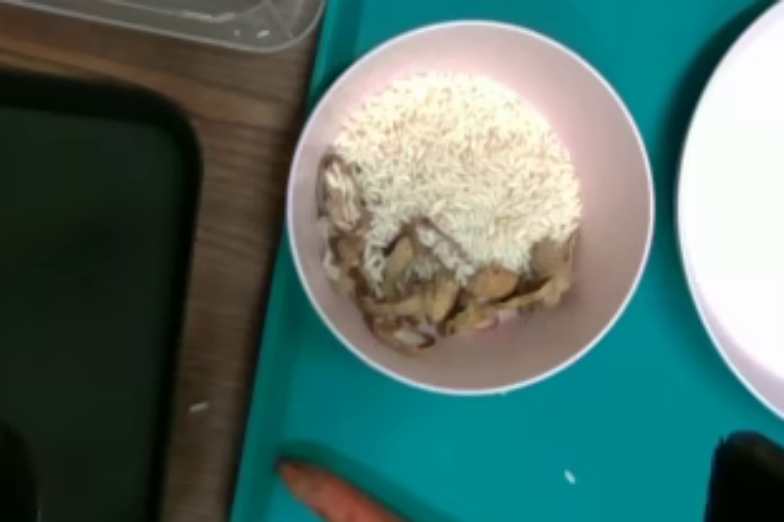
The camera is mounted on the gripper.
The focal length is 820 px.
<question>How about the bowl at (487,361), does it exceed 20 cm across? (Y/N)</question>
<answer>N</answer>
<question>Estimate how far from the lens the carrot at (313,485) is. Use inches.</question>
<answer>11.5</answer>
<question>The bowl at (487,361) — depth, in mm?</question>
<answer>276</answer>
